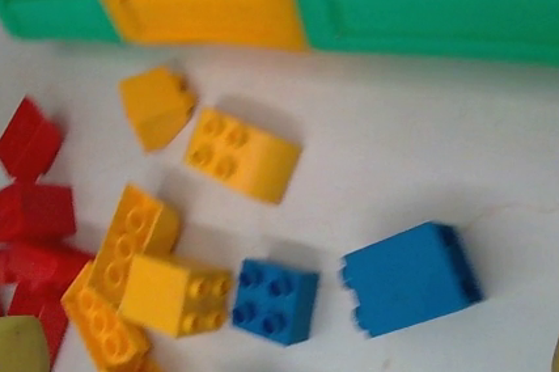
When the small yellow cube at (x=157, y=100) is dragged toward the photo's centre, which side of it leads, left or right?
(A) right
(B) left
(A) right
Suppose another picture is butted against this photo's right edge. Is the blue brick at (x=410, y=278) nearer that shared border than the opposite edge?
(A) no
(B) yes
(B) yes
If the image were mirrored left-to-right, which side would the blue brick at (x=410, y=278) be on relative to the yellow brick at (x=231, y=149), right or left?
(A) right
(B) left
(B) left
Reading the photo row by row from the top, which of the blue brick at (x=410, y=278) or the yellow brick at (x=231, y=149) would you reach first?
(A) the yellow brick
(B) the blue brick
(A) the yellow brick
